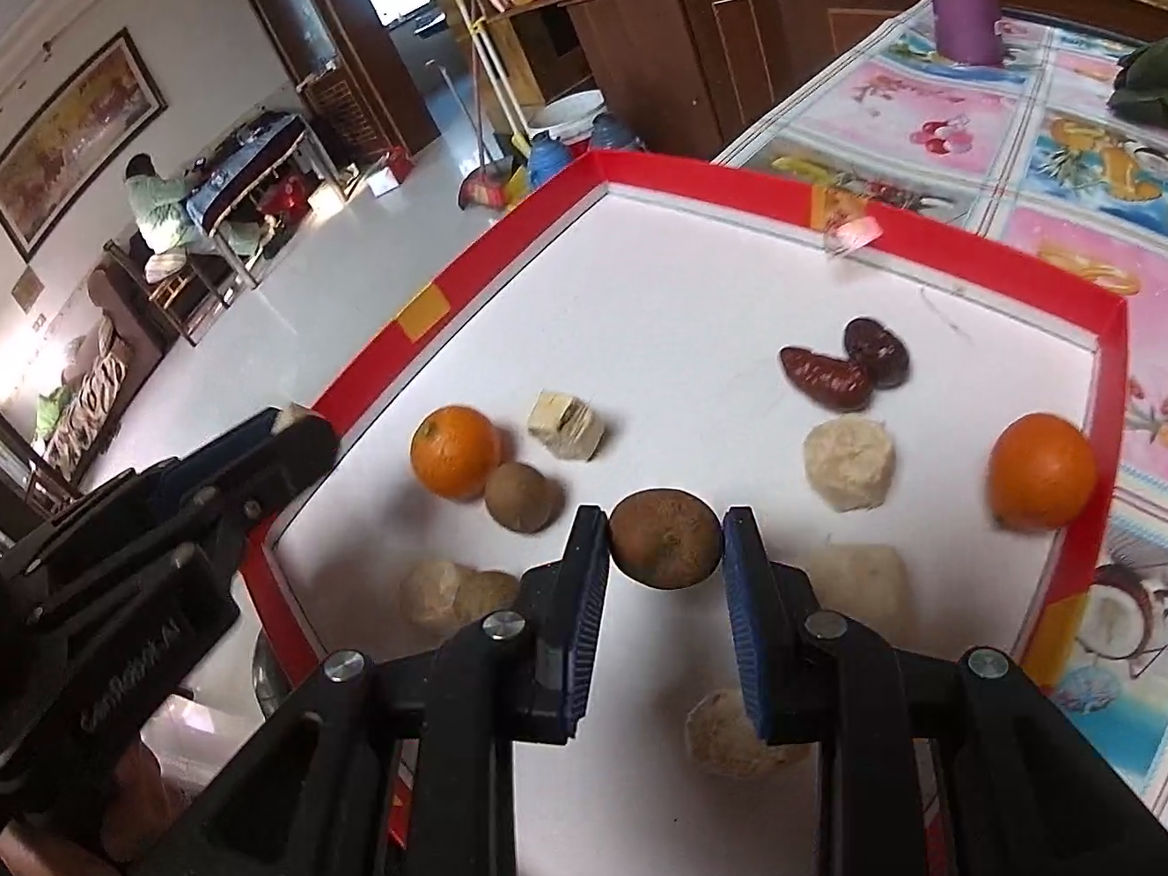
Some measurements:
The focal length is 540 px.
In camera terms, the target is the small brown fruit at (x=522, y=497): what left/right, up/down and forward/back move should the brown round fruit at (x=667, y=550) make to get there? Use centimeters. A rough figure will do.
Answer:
4 centimeters left, 0 centimeters up, 4 centimeters forward
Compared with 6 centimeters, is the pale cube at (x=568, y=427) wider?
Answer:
no
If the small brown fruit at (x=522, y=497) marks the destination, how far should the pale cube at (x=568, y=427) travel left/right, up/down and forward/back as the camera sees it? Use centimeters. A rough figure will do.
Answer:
1 centimeter left, 2 centimeters down, 1 centimeter back
